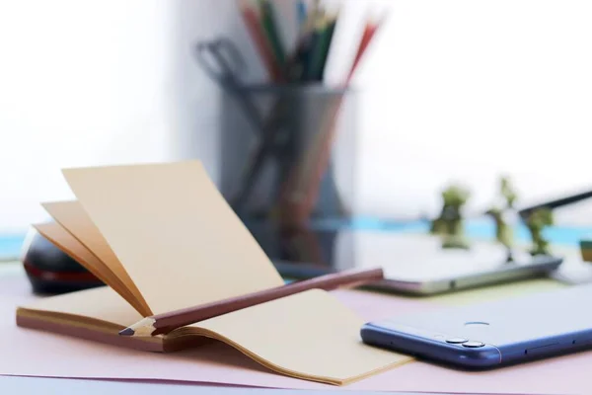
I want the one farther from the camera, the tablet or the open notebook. Farther: the tablet
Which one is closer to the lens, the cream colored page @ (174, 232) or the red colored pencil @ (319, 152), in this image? The cream colored page, it seems.
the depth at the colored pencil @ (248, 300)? Roughly 663 millimetres from the viewpoint.
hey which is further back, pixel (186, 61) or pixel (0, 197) Pixel (186, 61) is deeper.
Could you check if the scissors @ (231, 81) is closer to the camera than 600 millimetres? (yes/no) No.
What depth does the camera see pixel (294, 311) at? Around 661 millimetres.
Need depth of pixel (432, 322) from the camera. 634 millimetres, roughly.
